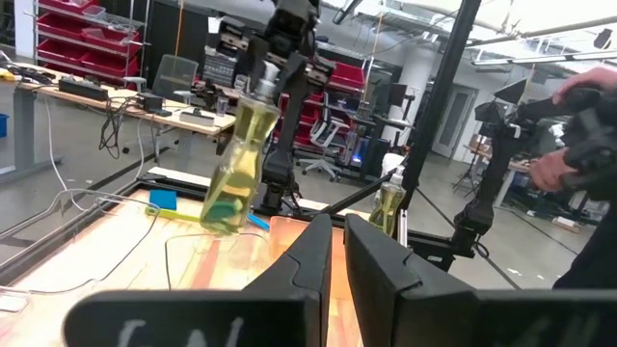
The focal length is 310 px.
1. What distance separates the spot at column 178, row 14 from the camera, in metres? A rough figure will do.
4.4 m
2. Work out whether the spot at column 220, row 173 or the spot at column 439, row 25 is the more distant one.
the spot at column 439, row 25
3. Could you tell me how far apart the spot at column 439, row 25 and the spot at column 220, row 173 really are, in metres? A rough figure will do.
5.5 m
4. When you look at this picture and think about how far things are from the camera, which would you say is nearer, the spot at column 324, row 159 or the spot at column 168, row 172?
the spot at column 168, row 172
